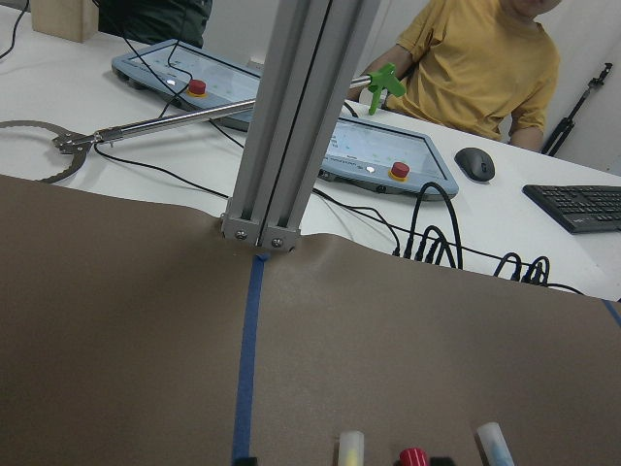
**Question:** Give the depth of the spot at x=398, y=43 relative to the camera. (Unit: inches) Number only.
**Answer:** 60.8

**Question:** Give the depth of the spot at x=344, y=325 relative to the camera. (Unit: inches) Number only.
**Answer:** 14.4

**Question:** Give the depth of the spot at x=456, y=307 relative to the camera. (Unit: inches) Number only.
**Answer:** 16.7

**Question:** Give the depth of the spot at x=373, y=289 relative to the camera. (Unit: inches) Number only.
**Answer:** 16.1

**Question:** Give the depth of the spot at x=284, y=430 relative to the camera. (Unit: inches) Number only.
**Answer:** 11.1

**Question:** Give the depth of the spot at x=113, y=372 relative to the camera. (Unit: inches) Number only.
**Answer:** 10.9

